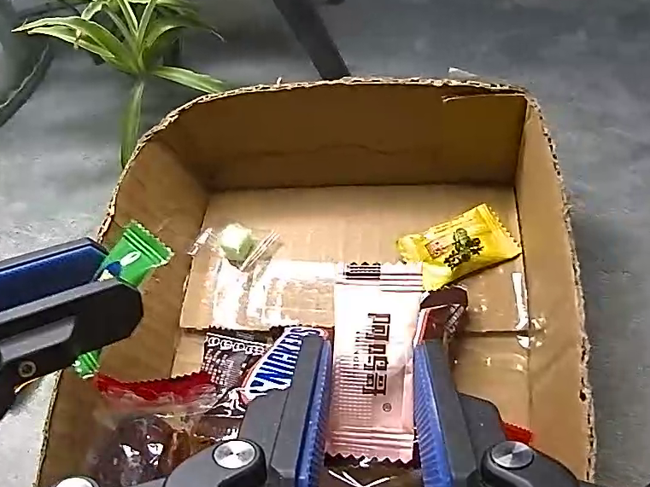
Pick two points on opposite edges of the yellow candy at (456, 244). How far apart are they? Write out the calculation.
True span ≈ 2.5 cm
Endpoints: (447, 220), (469, 274)
Span in the image = sqrt((469 - 447)^2 + (274 - 220)^2) = 58 px
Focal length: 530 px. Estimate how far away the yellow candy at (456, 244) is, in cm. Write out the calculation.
Depth = focal length * true span / span in the image = 530 * 2.5 / 58 = 22.8 cm
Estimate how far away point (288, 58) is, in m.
0.328
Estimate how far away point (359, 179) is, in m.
0.254
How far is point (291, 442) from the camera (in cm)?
8.2
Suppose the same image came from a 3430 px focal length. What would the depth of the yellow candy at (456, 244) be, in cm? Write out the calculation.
Depth = focal length * true span / span in the image = 3430 * 2.5 / 58 = 147.8 cm
